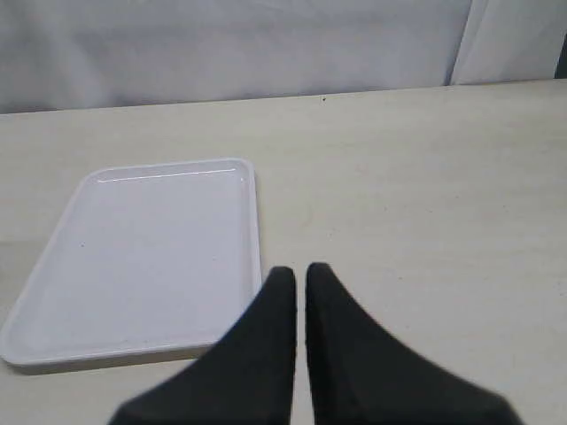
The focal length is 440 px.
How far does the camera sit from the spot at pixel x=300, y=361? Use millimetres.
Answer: Looks like 305 millimetres.
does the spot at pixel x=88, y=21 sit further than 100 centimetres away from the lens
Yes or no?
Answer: no
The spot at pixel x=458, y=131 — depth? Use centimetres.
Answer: 57.2 centimetres or so.
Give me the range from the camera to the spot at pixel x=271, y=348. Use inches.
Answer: Depth: 2.9 inches.
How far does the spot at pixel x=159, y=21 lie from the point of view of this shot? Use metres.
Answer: The camera is 0.607 metres from the spot at pixel x=159, y=21.
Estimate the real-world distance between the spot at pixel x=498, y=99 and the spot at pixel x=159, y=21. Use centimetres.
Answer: About 49.8 centimetres, straight-line.
